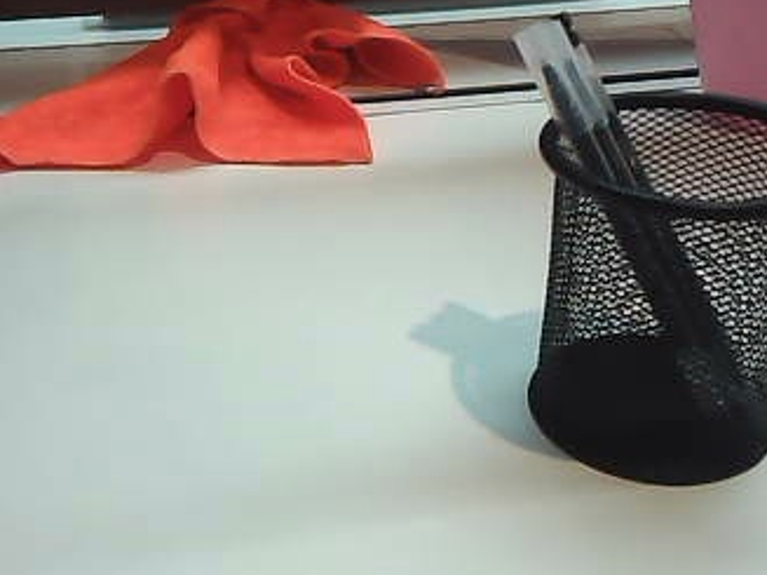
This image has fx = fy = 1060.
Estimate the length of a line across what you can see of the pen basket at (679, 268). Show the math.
Real size ~ 12.3 cm
Edge pixels: (681, 481), (699, 94)
Size in the image = sqrt((699 - 681)**2 + (481 - 94)**2) = 387 px
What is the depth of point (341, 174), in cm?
53.3
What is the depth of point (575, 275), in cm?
32.5
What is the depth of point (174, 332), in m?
0.409
